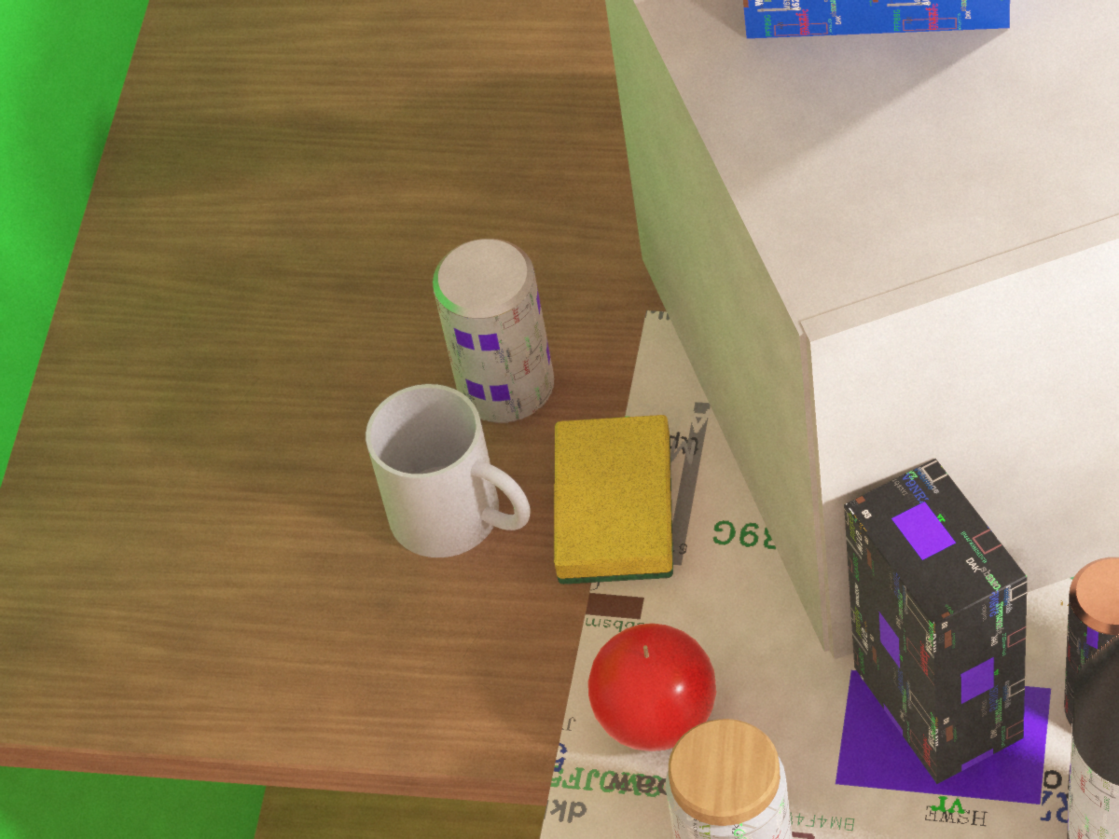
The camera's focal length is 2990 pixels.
For the can at (494, 328), the width is 0.06 m.
Measured across, the sponge at (613, 500) comes to 0.08 m.
The width of the mug at (446, 495) is 0.07 m.
The vector from the can at (494, 328) to the sponge at (613, 500) has a length of 0.13 m.
End to end, the mug at (446, 495) spans about 0.11 m.
